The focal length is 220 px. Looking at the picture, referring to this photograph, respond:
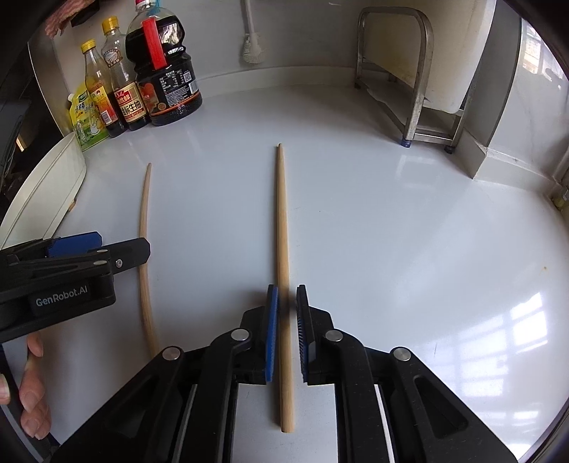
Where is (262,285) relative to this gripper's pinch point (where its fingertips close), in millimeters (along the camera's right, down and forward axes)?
(-16, -9, 8)

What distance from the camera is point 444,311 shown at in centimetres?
11.5

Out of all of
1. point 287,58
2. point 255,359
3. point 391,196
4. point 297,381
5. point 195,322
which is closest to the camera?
point 255,359

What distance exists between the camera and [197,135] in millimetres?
249

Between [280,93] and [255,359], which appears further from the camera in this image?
[280,93]

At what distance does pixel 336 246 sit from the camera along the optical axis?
0.487 feet

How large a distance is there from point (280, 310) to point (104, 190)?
283 millimetres

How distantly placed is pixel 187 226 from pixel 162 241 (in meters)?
0.025

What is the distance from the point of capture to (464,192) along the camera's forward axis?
0.169m

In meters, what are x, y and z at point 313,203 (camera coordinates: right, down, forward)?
(0.022, -0.031, 0.170)

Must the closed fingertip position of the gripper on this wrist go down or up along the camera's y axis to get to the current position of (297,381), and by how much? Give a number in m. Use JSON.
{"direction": "down", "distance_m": 0.040}

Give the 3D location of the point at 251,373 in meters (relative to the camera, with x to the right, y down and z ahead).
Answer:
(-0.012, 0.045, 0.066)

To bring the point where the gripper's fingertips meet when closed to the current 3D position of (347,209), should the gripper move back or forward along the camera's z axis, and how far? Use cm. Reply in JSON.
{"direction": "forward", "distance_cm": 3.6}

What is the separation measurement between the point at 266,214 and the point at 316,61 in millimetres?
341

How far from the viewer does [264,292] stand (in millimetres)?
134

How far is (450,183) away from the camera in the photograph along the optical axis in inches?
6.97

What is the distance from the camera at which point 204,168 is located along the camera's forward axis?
207 millimetres

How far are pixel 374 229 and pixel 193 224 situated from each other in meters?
0.141

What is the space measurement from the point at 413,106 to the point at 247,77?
30.1cm

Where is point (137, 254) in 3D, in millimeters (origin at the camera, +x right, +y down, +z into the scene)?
(-103, 8, 127)

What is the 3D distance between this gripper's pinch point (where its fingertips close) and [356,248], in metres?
0.060

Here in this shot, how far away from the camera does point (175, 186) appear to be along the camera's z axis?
196 mm

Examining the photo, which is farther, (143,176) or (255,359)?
(143,176)

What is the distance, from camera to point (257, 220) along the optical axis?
164 millimetres

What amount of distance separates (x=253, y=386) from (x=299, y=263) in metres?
0.083

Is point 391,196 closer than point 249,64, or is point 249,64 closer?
point 391,196

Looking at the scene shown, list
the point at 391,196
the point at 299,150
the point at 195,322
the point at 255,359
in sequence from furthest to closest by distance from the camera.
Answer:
1. the point at 299,150
2. the point at 391,196
3. the point at 195,322
4. the point at 255,359
